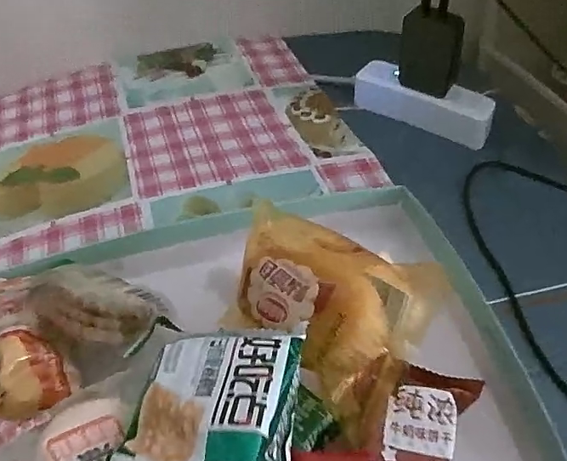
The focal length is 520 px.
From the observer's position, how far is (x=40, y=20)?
1.479 feet

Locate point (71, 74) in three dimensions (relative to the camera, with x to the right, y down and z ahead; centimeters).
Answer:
(-19.2, -16.2, 46.5)

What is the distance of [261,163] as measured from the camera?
14.65 inches

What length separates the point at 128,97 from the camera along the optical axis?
441 mm

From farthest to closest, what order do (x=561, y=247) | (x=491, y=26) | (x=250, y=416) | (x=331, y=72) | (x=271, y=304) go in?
(x=491, y=26), (x=331, y=72), (x=561, y=247), (x=271, y=304), (x=250, y=416)

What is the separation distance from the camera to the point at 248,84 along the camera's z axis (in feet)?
1.50

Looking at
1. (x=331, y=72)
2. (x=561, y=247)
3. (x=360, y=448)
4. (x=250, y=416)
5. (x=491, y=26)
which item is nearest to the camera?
(x=250, y=416)

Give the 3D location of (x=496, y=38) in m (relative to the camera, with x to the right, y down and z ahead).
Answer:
(0.254, -0.241, 0.559)

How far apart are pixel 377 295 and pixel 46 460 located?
13.5cm

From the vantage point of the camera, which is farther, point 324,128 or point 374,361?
point 324,128

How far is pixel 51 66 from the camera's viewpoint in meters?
0.48

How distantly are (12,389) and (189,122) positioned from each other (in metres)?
0.27

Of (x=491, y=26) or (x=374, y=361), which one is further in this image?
(x=491, y=26)

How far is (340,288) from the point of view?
19.6cm

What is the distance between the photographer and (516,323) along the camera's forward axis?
27.4 centimetres

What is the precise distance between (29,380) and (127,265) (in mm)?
96

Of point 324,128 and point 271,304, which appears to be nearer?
point 271,304

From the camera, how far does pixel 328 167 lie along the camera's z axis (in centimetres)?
36.9

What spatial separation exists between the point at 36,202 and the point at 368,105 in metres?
0.27

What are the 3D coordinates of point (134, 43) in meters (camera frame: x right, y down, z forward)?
(-0.138, -0.198, 0.498)

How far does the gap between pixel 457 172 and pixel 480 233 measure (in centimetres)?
6.7

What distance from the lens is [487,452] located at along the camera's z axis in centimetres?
21.3

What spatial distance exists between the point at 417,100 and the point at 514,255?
153mm
